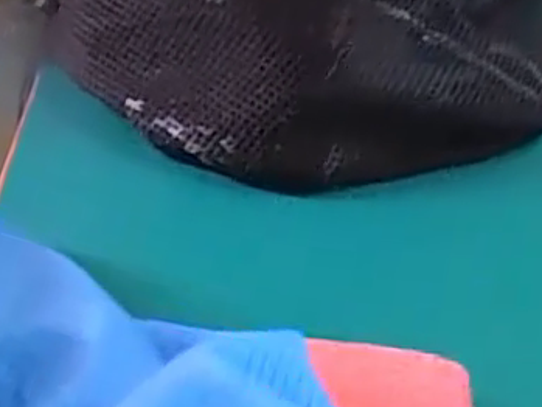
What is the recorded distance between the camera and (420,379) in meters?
0.333

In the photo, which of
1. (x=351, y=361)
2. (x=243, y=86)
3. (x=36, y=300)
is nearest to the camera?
(x=36, y=300)

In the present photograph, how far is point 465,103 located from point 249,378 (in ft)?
0.887

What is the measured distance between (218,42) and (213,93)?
0.075 feet

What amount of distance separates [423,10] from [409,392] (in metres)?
0.199

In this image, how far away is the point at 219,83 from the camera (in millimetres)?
422

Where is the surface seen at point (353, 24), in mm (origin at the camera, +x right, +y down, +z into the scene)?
(37, -81, 426)

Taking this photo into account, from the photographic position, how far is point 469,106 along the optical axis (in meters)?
0.458

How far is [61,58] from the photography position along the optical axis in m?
0.445

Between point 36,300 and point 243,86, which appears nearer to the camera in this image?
point 36,300

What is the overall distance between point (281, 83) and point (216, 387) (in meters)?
0.229

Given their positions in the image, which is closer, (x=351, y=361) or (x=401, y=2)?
(x=351, y=361)

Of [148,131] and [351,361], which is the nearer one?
[351,361]

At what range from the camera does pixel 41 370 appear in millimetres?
243

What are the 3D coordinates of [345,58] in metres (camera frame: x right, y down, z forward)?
(0.034, -0.066, 0.429)

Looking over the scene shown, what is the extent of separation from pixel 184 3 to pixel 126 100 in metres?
0.051

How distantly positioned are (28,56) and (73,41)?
0.023 metres

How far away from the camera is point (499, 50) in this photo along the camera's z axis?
0.480 metres

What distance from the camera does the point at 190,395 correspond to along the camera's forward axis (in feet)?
0.704

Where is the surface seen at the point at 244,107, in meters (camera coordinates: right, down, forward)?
(-0.012, -0.042, 0.421)

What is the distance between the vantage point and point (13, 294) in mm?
272

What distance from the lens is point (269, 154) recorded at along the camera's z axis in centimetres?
42.1

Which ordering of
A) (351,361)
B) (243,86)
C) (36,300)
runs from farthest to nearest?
(243,86) > (351,361) > (36,300)
